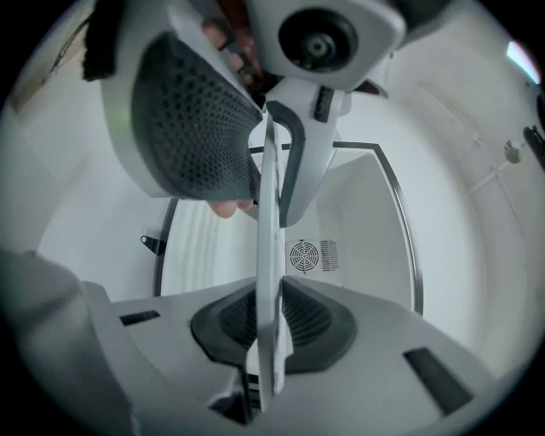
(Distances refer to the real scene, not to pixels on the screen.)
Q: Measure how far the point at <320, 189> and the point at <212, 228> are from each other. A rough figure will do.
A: 31cm
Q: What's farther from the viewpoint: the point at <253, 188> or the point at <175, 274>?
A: the point at <175, 274>
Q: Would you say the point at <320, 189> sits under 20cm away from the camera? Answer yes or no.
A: no
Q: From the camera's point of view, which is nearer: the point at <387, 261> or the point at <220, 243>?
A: the point at <387, 261>
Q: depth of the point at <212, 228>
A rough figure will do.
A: 32cm
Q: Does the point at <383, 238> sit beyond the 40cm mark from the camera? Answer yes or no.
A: no
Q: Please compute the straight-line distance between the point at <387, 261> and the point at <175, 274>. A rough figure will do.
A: 39cm
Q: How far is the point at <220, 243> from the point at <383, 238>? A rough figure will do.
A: 39cm
